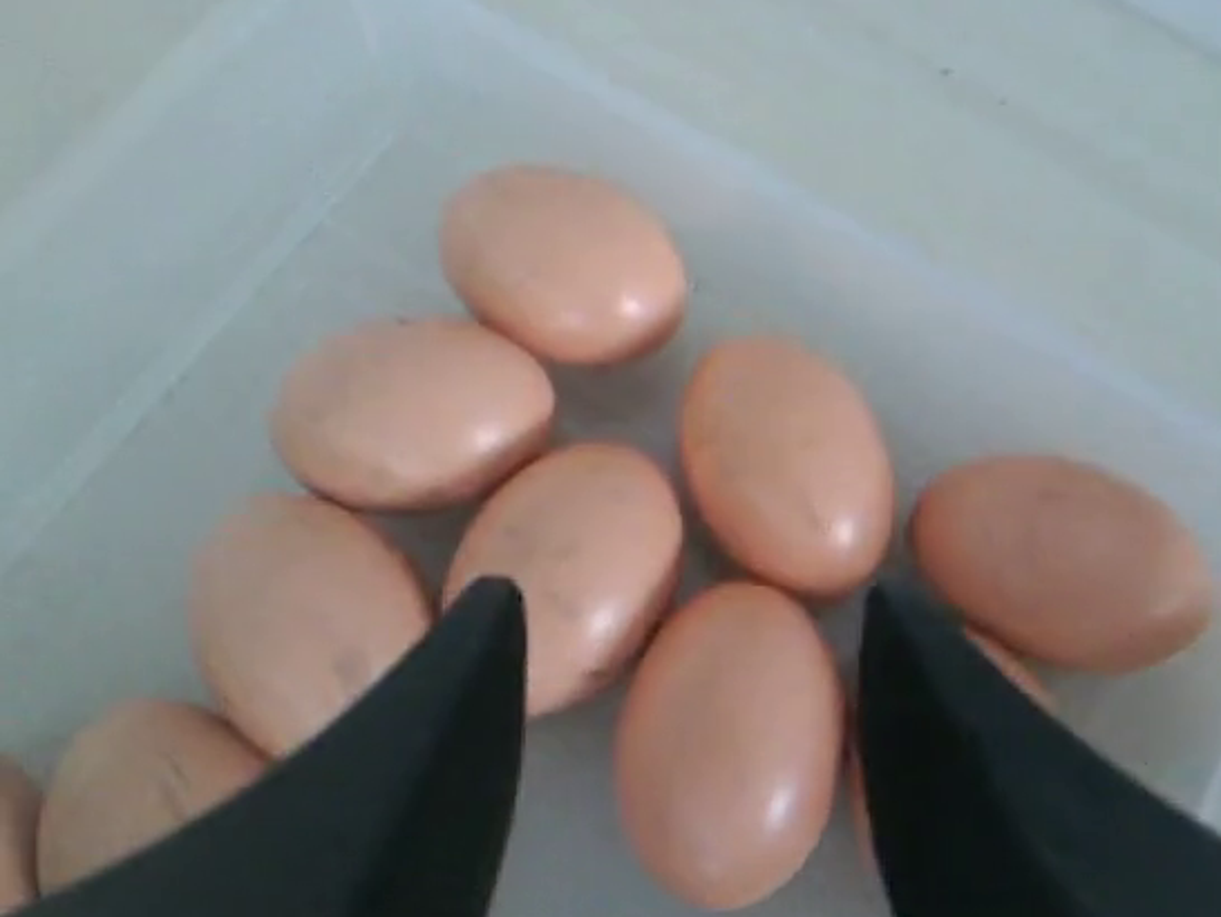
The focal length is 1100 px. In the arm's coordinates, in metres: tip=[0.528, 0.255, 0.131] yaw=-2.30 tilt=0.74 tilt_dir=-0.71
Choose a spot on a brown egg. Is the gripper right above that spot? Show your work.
Brown egg: at (732, 719)
Going straight down, the gripper lands at: (702, 718)
Gap right in the picture: about 0.006 m
Gap up in the picture: about 0.000 m
Picture right, in the arm's axes = (cos(yaw), sin(yaw)) = (cos(-2.30), sin(-2.30)) = (-0.666, -0.746)
Picture up, in the arm's axes = (-sin(yaw), cos(yaw)) = (0.746, -0.666)
Move = gap right * picture right + gap up * picture up = 0.006 * (-0.666, -0.746) + 0.000 * (0.746, -0.666) = (-0.004, -0.004) m
Target = tip + move = (0.528, 0.255) + (-0.004, -0.004) = (0.524, 0.251) m
Length of the move = sqrt((-0.004)^2 + (-0.004)^2) = 0.006 m
Lined up (within 0.02 m)? 0.006 < 0.02, so yes
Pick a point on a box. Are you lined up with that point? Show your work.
Box: at (251, 211)
Going straight down, the gripper lands at: (702, 718)
Gap right in the picture: about -0.115 m
Gap up in the picture: about 0.123 m
Picture right, in the arm's axes = (cos(yaw), sin(yaw)) = (cos(-2.30), sin(-2.30)) = (-0.666, -0.746)
Picture up, in the arm's axes = (-sin(yaw), cos(yaw)) = (0.746, -0.666)
Move = gap right * picture right + gap up * picture up = -0.115 * (-0.666, -0.746) + 0.123 * (0.746, -0.666) = (0.168, 0.004) m
Target = tip + move = (0.528, 0.255) + (0.168, 0.004) = (0.696, 0.259) m
Length of the move = sqrt(0.168^2 + 0.004^2) = 0.168 m
Lined up (within 0.02 m)? 0.168 >= 0.02, so no
